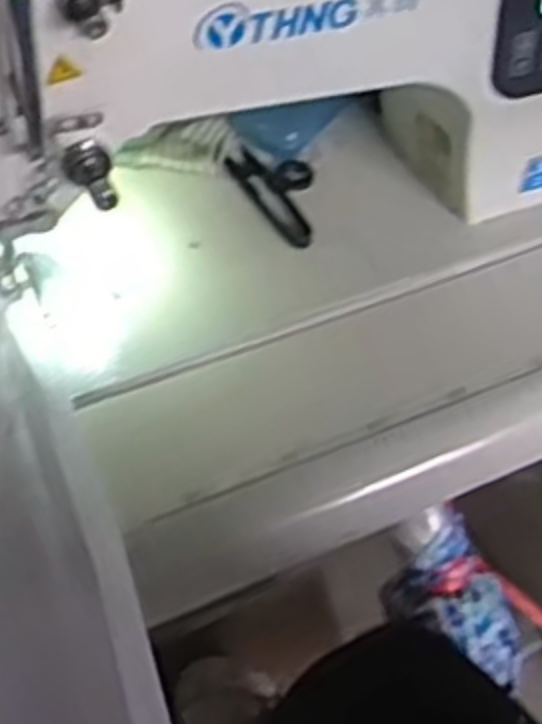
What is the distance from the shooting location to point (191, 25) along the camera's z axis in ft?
1.70

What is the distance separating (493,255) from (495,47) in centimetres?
16.5

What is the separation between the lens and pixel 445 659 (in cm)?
76.2

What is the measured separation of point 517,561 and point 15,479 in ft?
3.18

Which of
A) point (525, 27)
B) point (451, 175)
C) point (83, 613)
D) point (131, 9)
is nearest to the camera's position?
point (131, 9)

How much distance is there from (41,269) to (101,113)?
163 millimetres

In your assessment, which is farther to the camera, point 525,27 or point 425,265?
point 425,265

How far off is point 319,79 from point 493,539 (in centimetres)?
98.2

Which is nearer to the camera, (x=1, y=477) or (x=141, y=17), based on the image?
(x=141, y=17)

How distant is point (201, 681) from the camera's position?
47.97 inches

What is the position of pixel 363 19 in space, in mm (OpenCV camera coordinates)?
(46, -172, 555)

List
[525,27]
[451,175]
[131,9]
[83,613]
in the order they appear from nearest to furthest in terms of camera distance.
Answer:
[131,9]
[83,613]
[525,27]
[451,175]

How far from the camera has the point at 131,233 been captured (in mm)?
735

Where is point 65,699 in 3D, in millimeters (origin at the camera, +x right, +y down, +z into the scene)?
(-86, 140, 519)

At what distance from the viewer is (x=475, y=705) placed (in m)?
0.72

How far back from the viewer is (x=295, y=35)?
21.62 inches

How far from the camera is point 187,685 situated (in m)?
1.22

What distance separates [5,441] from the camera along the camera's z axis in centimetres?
59.0

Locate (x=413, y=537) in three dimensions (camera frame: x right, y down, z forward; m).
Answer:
(0.099, 0.119, 0.814)

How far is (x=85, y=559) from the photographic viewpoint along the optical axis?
550 mm

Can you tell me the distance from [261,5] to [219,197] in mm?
215

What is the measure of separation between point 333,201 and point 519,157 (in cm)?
12.3

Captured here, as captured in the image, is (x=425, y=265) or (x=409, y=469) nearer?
(x=409, y=469)
